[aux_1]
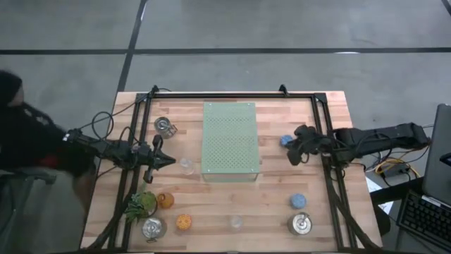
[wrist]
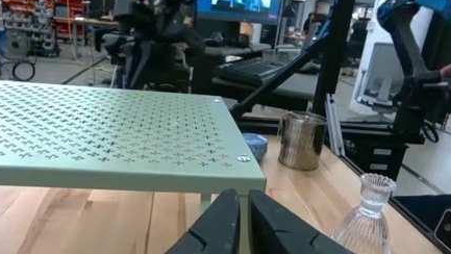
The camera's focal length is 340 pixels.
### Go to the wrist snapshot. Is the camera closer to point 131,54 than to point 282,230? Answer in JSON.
{"answer": false}

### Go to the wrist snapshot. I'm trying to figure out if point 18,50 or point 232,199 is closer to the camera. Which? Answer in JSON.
{"answer": "point 232,199"}

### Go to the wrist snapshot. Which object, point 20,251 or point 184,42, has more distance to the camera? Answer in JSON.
{"answer": "point 184,42"}

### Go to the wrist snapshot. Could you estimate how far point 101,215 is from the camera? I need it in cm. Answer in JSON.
{"answer_cm": 35.1}

